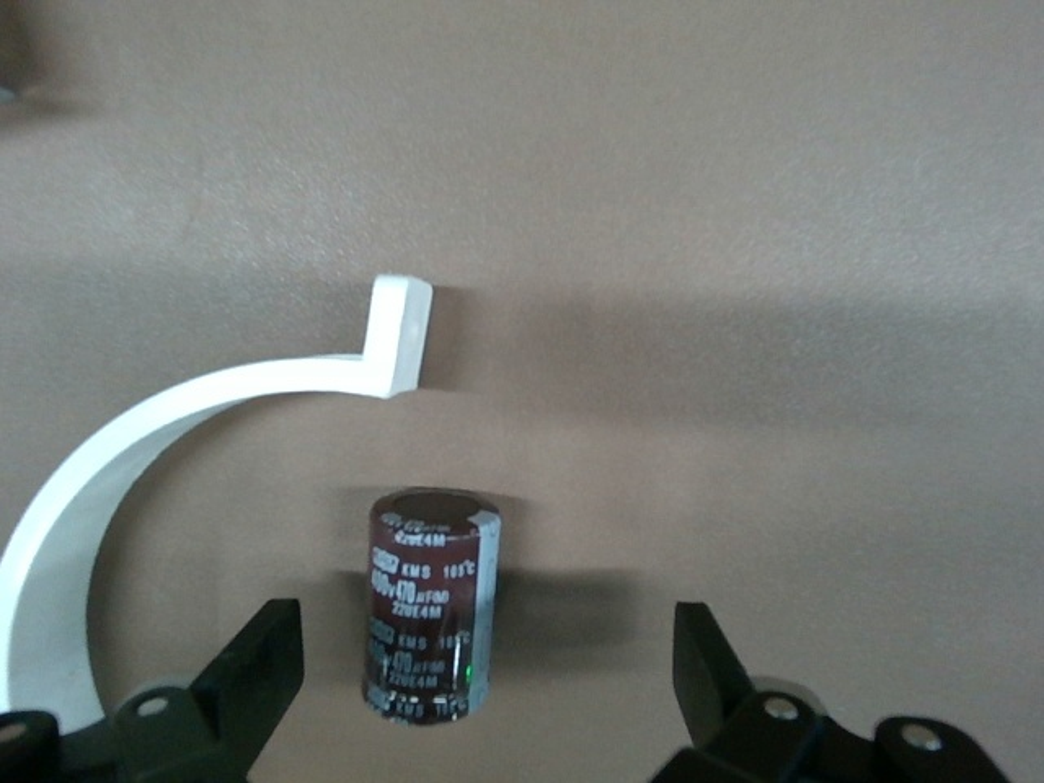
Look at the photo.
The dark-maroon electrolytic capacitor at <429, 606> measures 2.7 cm across.
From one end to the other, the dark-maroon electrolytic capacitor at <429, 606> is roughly 5.3 cm.
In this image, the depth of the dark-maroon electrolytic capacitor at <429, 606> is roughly 13.5 cm.
